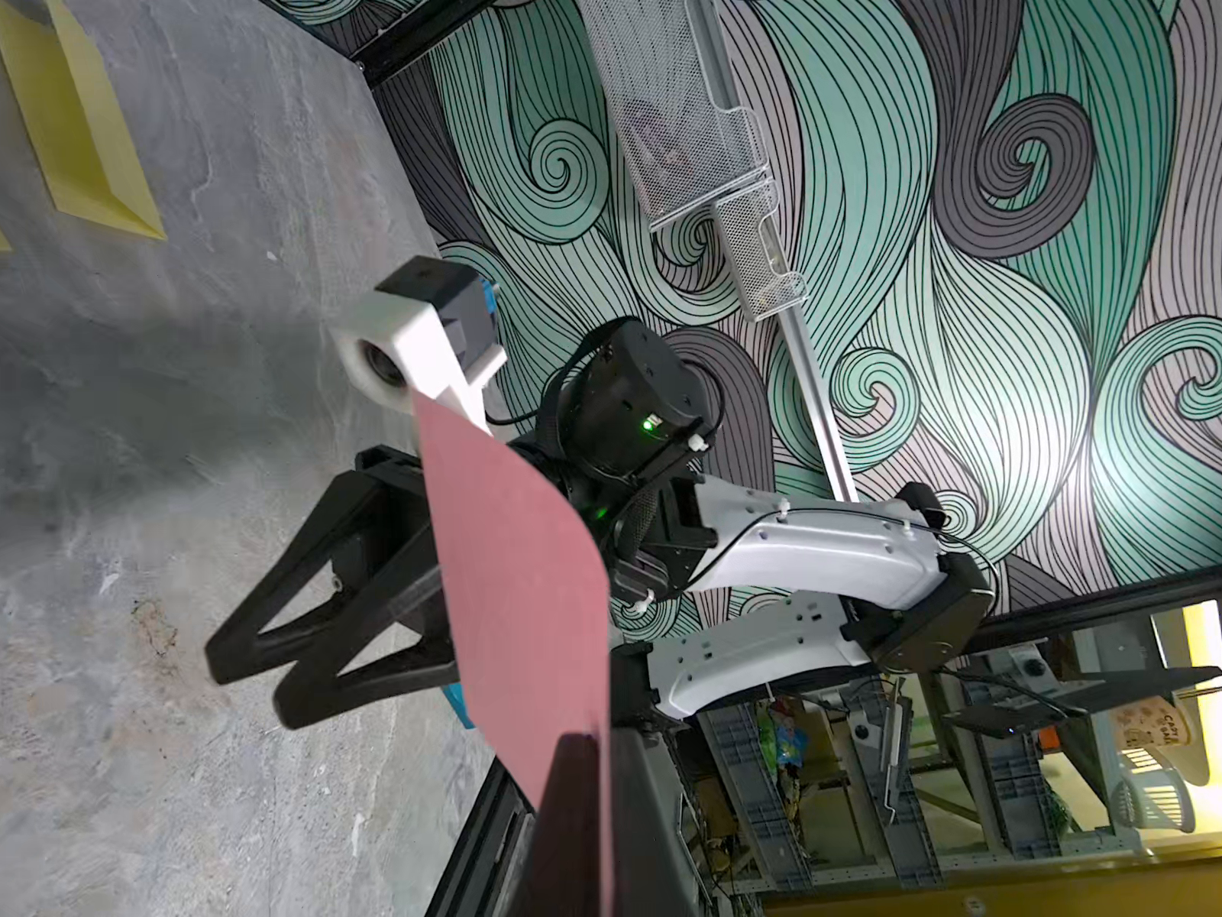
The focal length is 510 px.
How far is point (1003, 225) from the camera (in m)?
0.64
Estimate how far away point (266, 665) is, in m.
0.18
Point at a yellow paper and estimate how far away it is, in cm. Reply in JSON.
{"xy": [54, 65], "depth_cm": 30.7}
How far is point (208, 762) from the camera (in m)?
0.27
